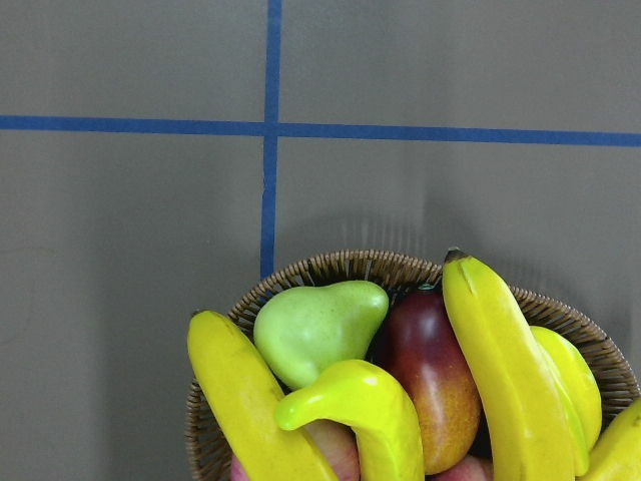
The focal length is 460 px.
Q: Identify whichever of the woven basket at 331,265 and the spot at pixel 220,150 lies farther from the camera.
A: spot at pixel 220,150
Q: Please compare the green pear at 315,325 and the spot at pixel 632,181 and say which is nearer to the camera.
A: green pear at 315,325
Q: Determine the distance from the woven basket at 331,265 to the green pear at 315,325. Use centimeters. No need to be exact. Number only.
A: 4
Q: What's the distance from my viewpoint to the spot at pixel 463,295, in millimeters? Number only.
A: 249
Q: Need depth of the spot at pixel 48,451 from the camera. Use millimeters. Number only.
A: 338
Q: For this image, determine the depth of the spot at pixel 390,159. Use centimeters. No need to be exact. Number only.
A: 34
